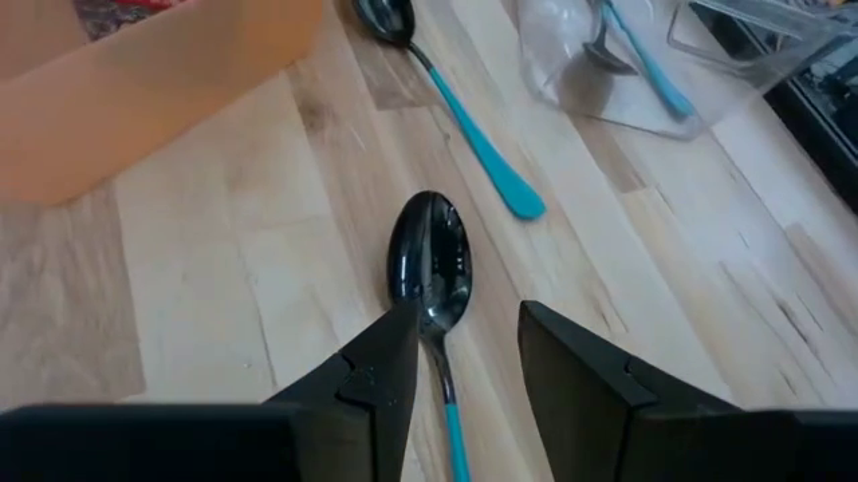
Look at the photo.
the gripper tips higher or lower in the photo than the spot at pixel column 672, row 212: lower
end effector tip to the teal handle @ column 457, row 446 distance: 9.4 cm
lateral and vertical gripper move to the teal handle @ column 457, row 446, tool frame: 0.1 cm right, 8.4 cm down
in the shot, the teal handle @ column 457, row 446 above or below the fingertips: below
